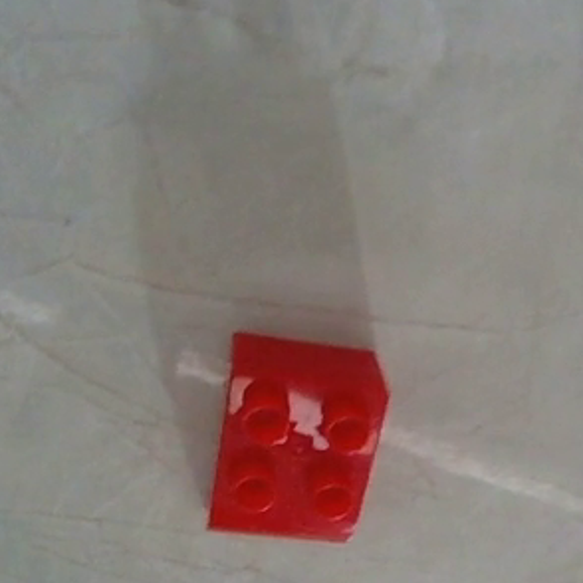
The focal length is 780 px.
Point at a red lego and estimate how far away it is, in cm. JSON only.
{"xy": [306, 405], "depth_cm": 15.2}
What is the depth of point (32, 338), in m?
0.158
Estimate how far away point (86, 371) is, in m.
0.163
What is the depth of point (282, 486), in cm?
16.1
